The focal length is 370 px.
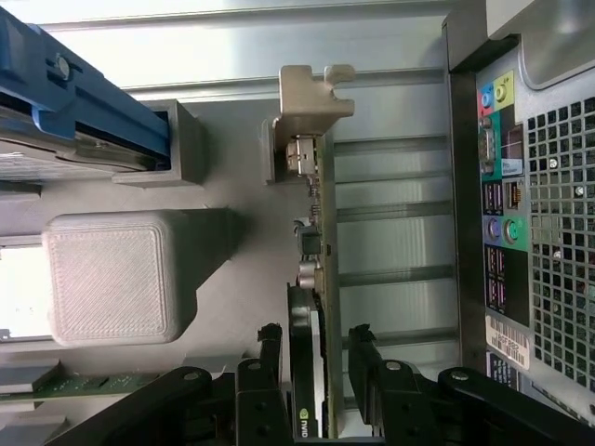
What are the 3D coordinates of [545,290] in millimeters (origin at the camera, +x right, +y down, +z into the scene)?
(109, 28, 159)

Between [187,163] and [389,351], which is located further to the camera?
[389,351]

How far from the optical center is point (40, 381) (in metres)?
0.198

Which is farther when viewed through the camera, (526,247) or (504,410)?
(526,247)

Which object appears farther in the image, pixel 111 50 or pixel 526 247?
pixel 111 50

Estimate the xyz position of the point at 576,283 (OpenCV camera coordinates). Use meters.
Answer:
(0.110, 0.022, 0.142)

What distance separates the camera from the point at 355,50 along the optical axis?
0.702 feet

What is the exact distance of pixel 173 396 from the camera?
90 mm

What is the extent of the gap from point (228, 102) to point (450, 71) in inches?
4.91

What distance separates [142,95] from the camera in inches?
8.44

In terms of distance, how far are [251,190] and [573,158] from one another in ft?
0.498

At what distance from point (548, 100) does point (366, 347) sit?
125 millimetres

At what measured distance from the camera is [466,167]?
0.202 metres

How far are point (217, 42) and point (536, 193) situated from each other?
0.187 m

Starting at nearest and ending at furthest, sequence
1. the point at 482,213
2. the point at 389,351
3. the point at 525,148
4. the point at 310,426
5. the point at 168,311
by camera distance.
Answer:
the point at 168,311
the point at 310,426
the point at 525,148
the point at 482,213
the point at 389,351

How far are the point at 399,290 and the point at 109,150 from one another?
17.4 cm

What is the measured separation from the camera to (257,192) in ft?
0.700

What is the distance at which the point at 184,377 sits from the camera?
3.94 inches

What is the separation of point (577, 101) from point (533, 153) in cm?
3.0

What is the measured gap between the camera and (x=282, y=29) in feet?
0.698

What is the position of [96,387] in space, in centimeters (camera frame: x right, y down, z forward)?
(-11.0, 8.8, 19.9)

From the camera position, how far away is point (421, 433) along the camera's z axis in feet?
0.243

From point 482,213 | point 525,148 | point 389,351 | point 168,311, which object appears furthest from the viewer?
point 389,351
